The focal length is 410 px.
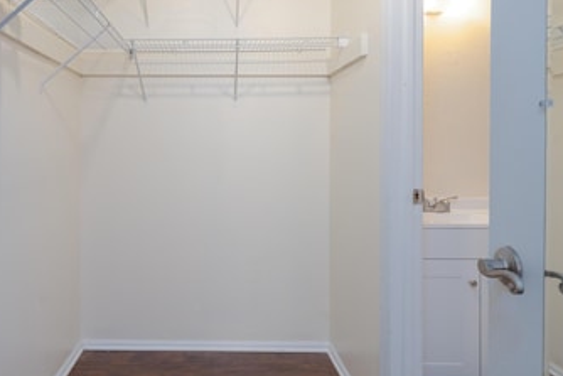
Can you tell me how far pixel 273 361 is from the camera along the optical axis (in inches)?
102

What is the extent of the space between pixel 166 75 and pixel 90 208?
983 mm

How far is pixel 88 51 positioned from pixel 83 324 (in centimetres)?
174

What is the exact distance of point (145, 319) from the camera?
8.58ft

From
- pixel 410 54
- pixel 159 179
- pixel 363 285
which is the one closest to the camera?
pixel 410 54

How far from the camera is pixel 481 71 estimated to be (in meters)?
2.65

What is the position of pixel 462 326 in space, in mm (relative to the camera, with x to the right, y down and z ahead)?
(841, 655, 2228)

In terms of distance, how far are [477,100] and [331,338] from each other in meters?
1.70

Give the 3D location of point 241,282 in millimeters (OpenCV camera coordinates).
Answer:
(-281, 594, 2693)

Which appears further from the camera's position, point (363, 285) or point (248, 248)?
point (248, 248)

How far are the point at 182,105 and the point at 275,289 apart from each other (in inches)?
51.7

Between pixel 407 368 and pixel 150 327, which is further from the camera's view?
pixel 150 327

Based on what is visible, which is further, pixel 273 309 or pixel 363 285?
pixel 273 309

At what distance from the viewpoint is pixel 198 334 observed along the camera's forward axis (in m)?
2.67

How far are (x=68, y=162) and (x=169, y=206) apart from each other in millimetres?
675

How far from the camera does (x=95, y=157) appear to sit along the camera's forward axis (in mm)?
2491

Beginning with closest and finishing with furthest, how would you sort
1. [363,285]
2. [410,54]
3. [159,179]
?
[410,54] → [363,285] → [159,179]

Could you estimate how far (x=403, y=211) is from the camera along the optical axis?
1.81m

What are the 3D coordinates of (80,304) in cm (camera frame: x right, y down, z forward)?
(-130, 74, 252)

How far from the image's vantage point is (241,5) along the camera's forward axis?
2.53 metres

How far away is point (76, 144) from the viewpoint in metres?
2.41

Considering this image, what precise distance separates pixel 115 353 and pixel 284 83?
200cm

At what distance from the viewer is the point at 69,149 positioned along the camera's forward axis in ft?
7.54
